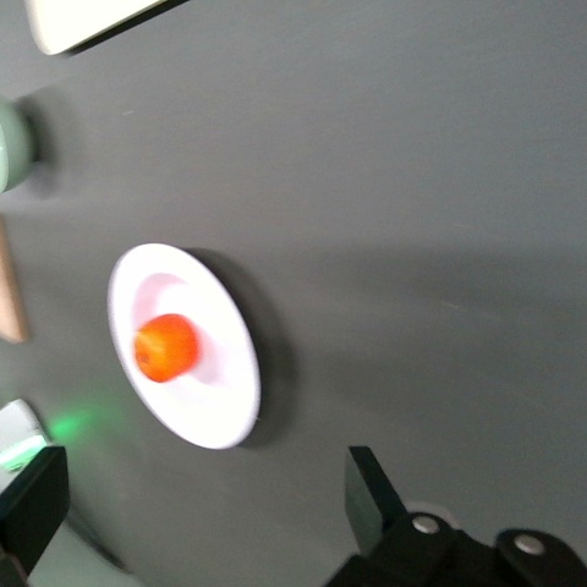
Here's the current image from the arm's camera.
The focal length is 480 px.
Input: What would you say the width of the orange at (166, 347) is in inches?
Output: 2.6 inches
